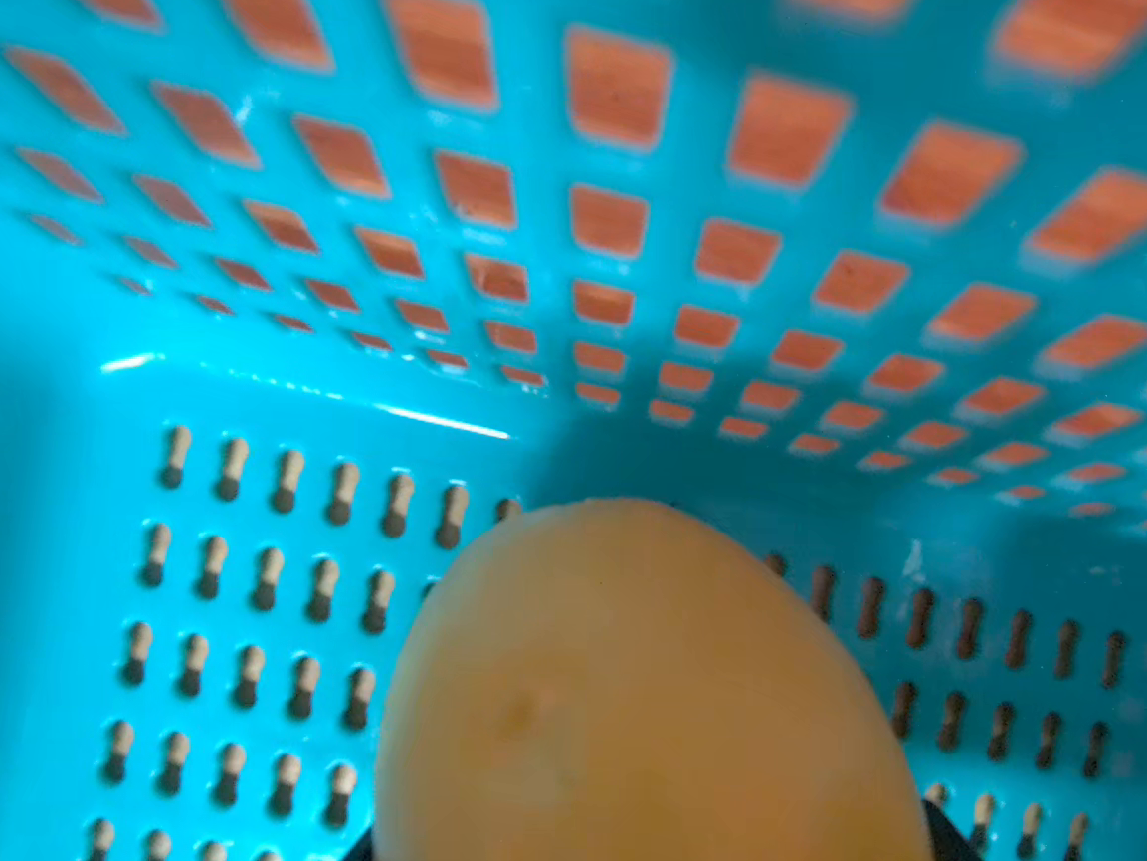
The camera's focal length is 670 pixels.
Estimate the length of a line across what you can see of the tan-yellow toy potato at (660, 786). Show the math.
Actual span ≈ 6.0 cm
Endpoints: (377, 786), (913, 786)
Span in the image = 913 − 377 = 536 px
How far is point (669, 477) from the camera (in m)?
0.112
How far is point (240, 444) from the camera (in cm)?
10.9
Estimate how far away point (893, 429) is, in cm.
8.4
